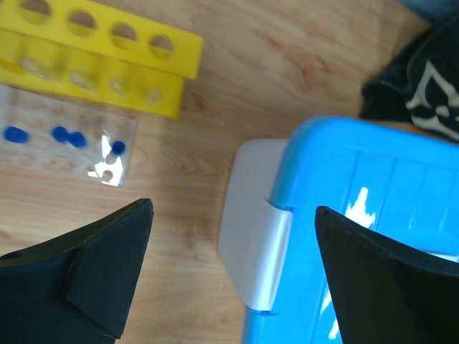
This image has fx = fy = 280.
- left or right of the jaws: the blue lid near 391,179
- right
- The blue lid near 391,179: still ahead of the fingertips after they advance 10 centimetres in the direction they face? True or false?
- false
